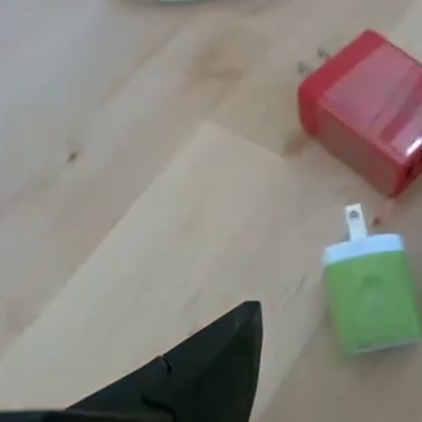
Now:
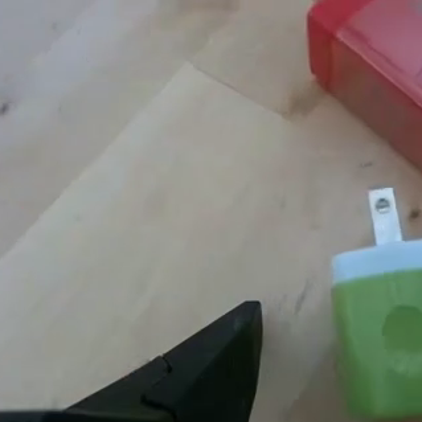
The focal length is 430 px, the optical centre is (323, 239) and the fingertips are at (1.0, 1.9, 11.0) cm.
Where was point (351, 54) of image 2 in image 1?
[327, 114]
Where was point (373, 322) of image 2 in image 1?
[351, 287]
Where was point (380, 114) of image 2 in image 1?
[350, 153]
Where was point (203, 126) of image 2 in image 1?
[222, 166]
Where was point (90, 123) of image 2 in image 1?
[138, 166]
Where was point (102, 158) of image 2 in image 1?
[149, 191]
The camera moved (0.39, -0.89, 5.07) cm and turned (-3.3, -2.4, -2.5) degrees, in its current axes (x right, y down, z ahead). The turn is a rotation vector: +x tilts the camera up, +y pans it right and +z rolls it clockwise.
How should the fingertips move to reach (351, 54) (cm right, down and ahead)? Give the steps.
Same point in image 1: (327, 114)
Lens distortion: small
Corrected for the turn = (327, 114) rotated by (3.3, 2.4, 2.5) degrees = (351, 87)
Parallax in y = 87 - 54 = 33 px
Pixels from centre = 87 - 239 = -152 px
Depth = (focal length * move down - pixels from centre * move ahead) / parallax = (430 * (-0.89) - (-152) * 5.07) / 33 = (-382.7 - (-770.64)) / 33 = 387.94 / 33 = 11.8 cm
Right of the camera = (x - centre x) * depth / focal length = (351 - 323) * 11.8 / 430 = 0.8 cm
Down from the camera = (y - centre y) * depth / focal length = (54 - 239) * 11.8 / 430 = -5.1 cm
Offset = (right, down, depth) - fingertips = (0.8, -5.1, 11.8) - (1.0, 1.9, 11.0) = (-0.2, -7.0, 0.8) cm
Would closing now pinch that exact spot? no
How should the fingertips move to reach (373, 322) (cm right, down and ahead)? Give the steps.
Same point in image 1: (351, 287)
Lens distortion: small
Corrected for the turn = (351, 287) rotated by (3.3, 2.4, 2.5) degrees = (367, 264)
Parallax in y = 264 - 322 = -58 px
Pixels from centre = 264 - 239 = 25 px
Depth = (focal length * move down - pixels from centre * move ahead) / parallax = (430 * (-0.89) - 25 * 5.07) / (-58) = (-382.7 - 126.75) / (-58) = -509.45 / (-58) = 8.8 cm
Right of the camera = (x - centre x) * depth / focal length = (373 - 323) * 8.8 / 430 = 1.0 cm
Down from the camera = (y - centre y) * depth / focal length = (322 - 239) * 8.8 / 430 = 1.7 cm
Offset = (right, down, depth) - fingertips = (1.0, 1.7, 8.8) - (1.0, 1.9, 11.0) = (0.0, -0.2, -2.2) cm
Would closing now pinch that exact spot? yes
